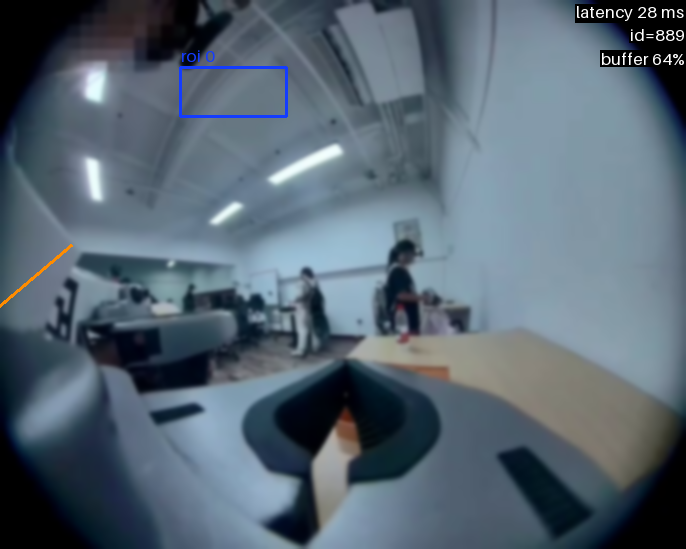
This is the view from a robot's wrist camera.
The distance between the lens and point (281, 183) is two hundred ninety-two centimetres.
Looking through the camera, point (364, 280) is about three hundred twenty-eight centimetres away.
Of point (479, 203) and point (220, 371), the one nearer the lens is point (479, 203).
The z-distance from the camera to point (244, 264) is four hundred seventy-one centimetres.
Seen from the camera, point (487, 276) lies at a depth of one hundred twenty-one centimetres.
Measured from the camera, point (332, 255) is three hundred forty-five centimetres away.
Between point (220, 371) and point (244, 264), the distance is three hundred sixty-five centimetres.
